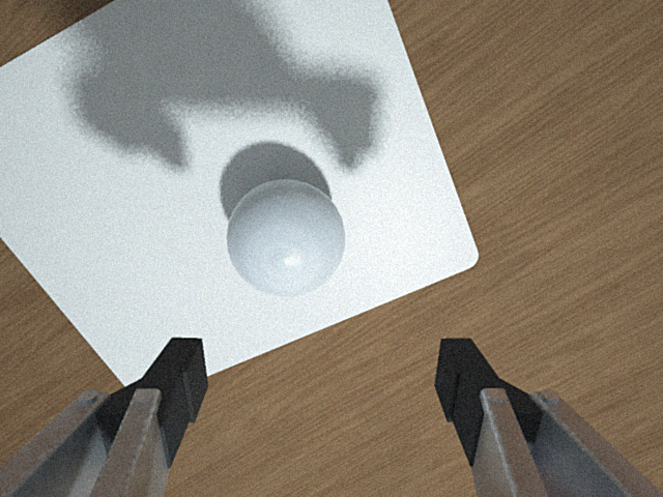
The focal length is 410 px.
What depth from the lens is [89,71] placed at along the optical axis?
0.226m

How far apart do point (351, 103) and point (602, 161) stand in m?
0.161

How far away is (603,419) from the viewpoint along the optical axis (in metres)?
0.332

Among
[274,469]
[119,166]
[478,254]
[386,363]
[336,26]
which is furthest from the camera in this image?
[274,469]

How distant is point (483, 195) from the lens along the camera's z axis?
0.259 metres

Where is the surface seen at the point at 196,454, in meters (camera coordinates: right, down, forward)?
(-0.112, 0.171, 0.337)

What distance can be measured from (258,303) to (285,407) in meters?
0.096

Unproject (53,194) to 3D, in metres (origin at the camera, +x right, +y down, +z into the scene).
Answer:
(-0.173, -0.034, 0.252)

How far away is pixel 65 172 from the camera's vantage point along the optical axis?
0.810 feet

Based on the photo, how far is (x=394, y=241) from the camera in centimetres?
26.8

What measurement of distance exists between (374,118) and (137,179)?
0.490 feet

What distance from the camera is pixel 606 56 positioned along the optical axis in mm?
230

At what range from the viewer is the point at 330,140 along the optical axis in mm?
243

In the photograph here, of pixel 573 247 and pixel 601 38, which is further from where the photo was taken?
pixel 573 247

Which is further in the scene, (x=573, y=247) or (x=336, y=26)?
(x=573, y=247)

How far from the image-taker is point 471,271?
0.279 m

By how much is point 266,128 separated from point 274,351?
15.9cm
